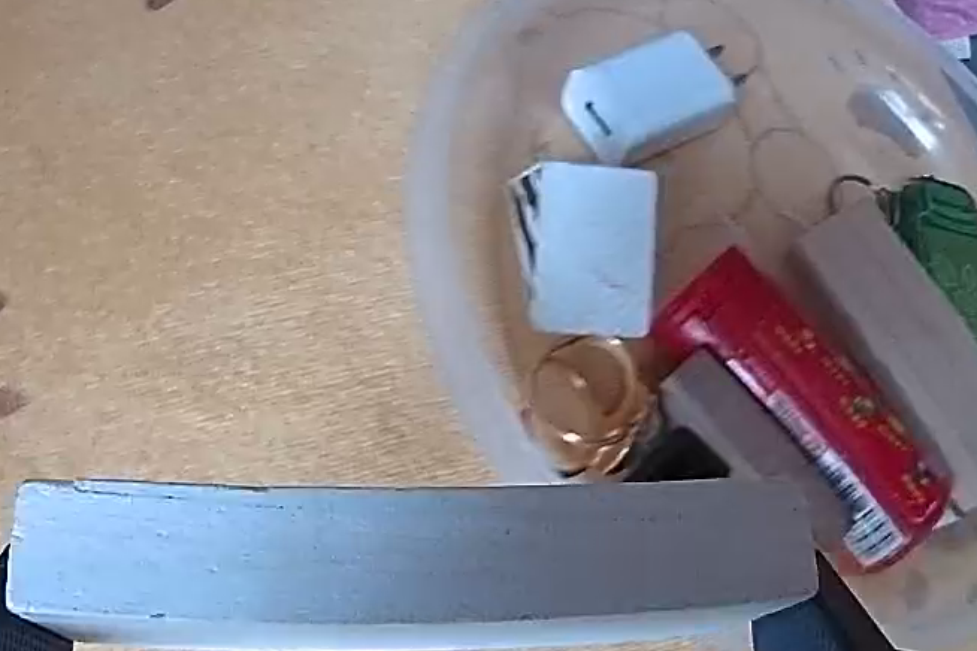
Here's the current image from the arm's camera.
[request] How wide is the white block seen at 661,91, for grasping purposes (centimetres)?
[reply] The width across the white block seen at 661,91 works out to 3.1 centimetres.
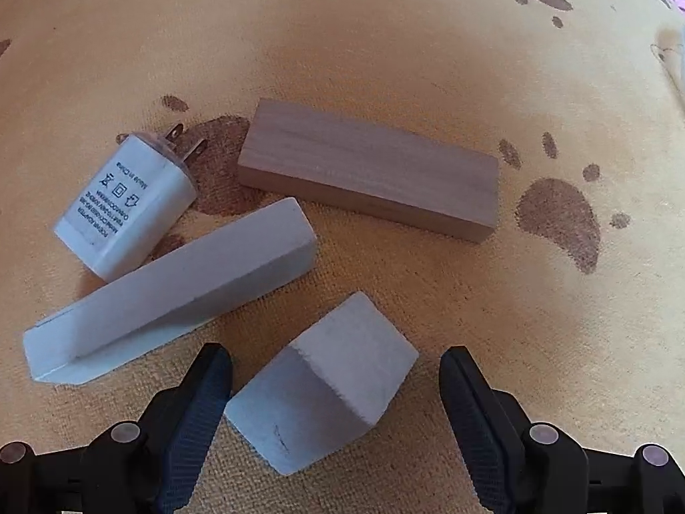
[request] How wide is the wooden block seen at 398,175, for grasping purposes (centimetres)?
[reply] The width across the wooden block seen at 398,175 works out to 3.1 centimetres.
